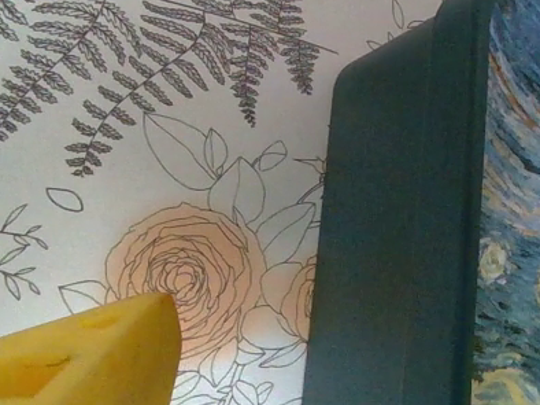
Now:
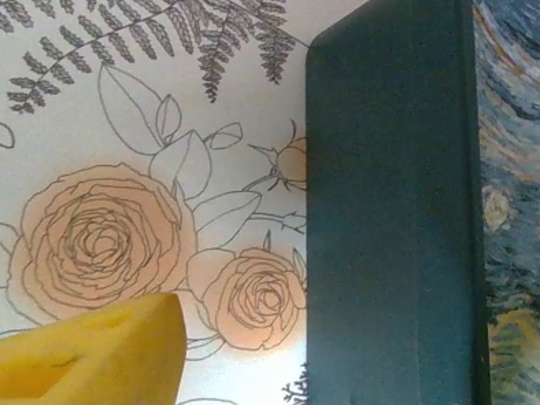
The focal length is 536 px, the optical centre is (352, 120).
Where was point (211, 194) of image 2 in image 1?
[269, 213]
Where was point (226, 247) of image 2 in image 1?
[293, 259]
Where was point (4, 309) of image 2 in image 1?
hidden
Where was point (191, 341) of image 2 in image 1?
[277, 350]
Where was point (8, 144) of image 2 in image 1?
[78, 208]
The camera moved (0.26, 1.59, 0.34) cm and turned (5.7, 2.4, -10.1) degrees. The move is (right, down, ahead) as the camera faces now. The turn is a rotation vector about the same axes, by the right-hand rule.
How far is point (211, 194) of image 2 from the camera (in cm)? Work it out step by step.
Same point in image 1: (269, 213)
Lens distortion: small
Corrected for the turn = (269, 213) rotated by (-5.7, -2.4, 10.1) degrees = (224, 251)
Parallax in y = 251 - 194 = 57 px
Pixels from centre = 251 - 120 = 131 px
Depth = (focal length × move down - pixels from centre × move ahead) / parallax = (536 × 1.59 - 131 × 0.34) / 57 = (852.24 - 44.54) / 57 = 807.7 / 57 = 14.2 cm
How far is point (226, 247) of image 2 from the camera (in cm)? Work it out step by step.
Same point in image 1: (293, 259)
Lens distortion: small
Corrected for the turn = (293, 259) rotated by (-5.7, -2.4, 10.1) degrees = (239, 303)
Parallax in y = 303 - 247 = 56 px
Pixels from centre = 303 - 120 = 183 px
Depth = (focal length × move down - pixels from centre × move ahead) / parallax = (536 × 1.59 - 183 × 0.34) / 56 = (852.24 - 62.22) / 56 = 790.02 / 56 = 14.1 cm
